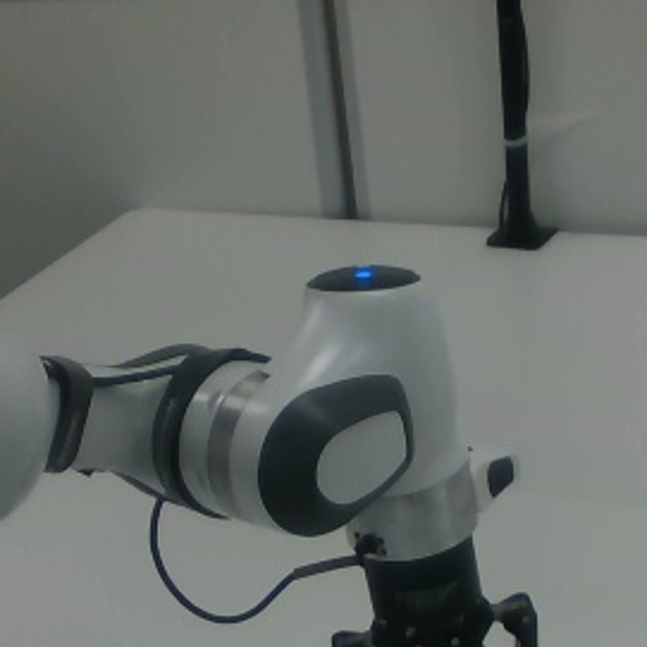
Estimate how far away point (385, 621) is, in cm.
95.7
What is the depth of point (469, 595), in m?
0.946
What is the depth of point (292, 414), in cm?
80.3
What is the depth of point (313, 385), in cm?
81.5
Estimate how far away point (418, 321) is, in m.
0.854
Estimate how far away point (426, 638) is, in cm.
97.6
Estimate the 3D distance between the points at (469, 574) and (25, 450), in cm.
36.5
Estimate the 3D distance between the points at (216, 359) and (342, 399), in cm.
10.0
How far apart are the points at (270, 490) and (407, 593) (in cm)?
16.2
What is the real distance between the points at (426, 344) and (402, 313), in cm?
2.7
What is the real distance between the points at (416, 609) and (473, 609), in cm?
5.2
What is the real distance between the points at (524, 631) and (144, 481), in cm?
27.9
